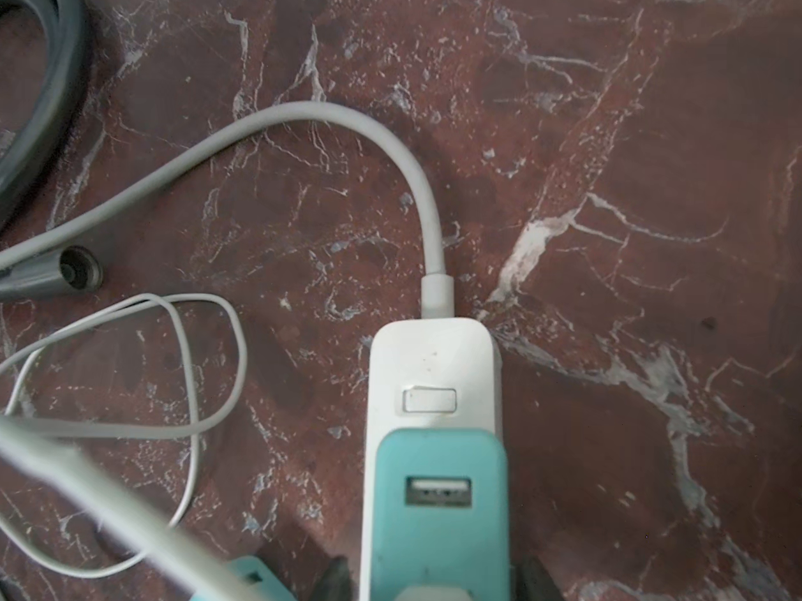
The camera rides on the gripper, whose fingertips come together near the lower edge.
Q: Say the move that gets the fingers lined up with the white plastic power strip at pixel x=434, y=361. Answer in cm.
A: Move 0 centimetres to the right and 2 centimetres up.
